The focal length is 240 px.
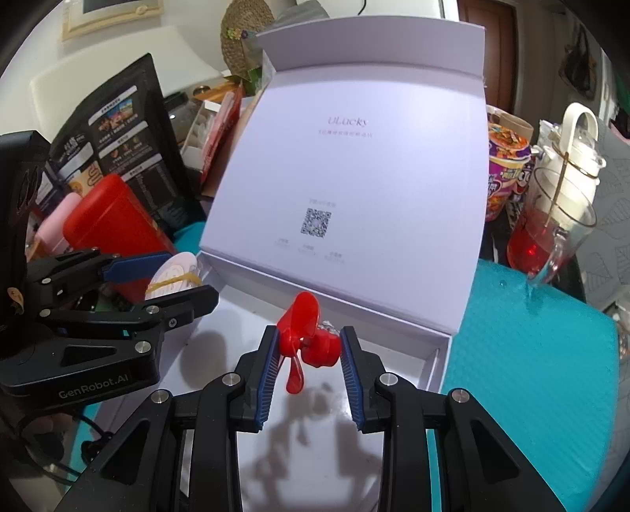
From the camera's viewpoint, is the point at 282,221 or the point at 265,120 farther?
the point at 265,120

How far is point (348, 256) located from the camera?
155 mm

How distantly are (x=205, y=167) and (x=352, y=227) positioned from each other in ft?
0.650

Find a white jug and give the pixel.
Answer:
(571,165)

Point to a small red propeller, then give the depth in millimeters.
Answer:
(303, 334), 106 millimeters

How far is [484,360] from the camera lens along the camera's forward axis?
0.152 meters

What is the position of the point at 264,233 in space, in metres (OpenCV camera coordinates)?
(-0.034, -0.027, 0.182)

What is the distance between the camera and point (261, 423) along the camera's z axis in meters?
0.062

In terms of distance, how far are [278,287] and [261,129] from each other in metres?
0.149

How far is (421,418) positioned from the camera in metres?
0.054

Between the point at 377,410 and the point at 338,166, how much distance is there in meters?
0.156

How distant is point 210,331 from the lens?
0.221 meters

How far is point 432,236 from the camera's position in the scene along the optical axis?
0.444 ft

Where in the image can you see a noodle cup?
[508,169]

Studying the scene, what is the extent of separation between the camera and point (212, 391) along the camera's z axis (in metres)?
0.067

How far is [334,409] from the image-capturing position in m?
0.161

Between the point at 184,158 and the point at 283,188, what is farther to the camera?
the point at 184,158

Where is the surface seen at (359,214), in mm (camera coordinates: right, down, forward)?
(33, -36, 155)

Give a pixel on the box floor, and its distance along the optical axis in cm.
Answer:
(315, 452), 14.3 cm

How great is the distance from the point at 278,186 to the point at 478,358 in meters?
0.218

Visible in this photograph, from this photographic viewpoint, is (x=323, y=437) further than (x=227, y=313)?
No
